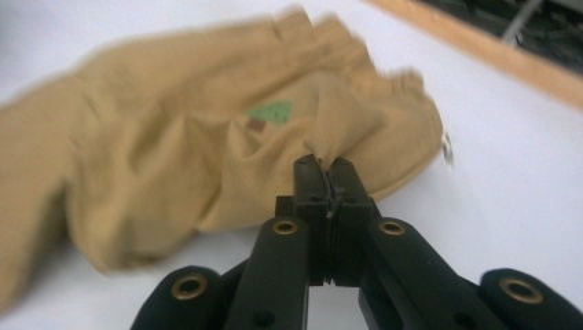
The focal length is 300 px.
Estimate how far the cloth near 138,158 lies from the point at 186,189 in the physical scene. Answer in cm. 3.5
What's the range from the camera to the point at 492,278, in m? 0.059
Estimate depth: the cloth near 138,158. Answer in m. 0.180
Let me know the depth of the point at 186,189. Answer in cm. 17.7
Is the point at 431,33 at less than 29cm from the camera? no
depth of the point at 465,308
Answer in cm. 5.0
